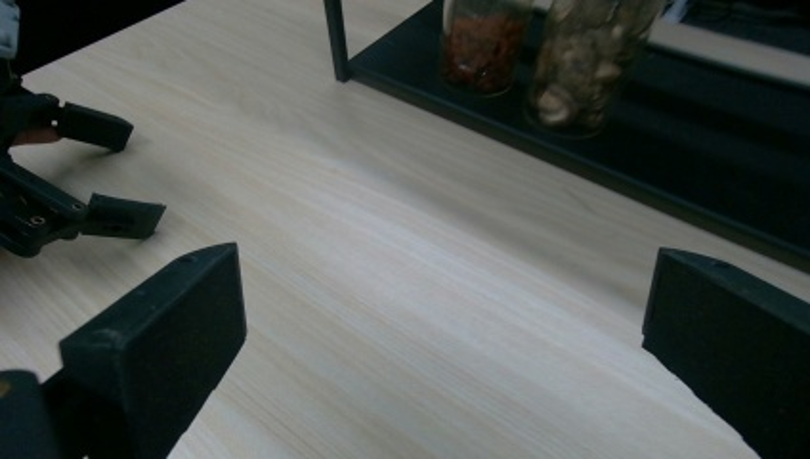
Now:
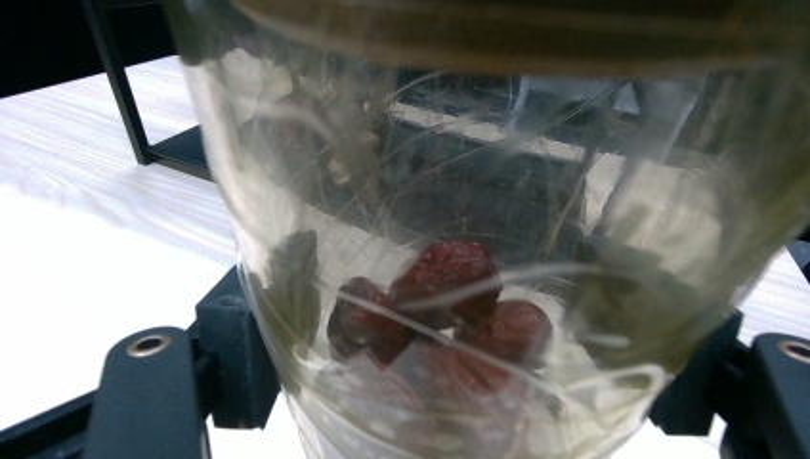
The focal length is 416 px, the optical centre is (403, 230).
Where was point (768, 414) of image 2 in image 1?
on the gripper
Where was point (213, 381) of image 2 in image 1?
on the gripper
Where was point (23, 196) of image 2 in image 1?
[246, 116]
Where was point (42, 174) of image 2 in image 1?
[254, 92]
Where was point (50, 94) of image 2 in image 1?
out of view
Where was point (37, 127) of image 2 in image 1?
[232, 33]
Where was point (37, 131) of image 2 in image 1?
[234, 38]
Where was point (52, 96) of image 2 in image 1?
out of view
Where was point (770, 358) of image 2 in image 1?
on the gripper
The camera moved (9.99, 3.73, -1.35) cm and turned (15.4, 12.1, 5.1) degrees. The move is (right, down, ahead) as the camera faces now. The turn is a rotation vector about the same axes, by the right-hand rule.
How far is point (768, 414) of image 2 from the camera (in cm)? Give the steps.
Match in image 1: it moves with the camera, so can't triangulate
Depth: about 5.5 cm
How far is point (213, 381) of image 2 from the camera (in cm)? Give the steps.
Match in image 1: it moves with the camera, so can't triangulate
Depth: about 7.0 cm
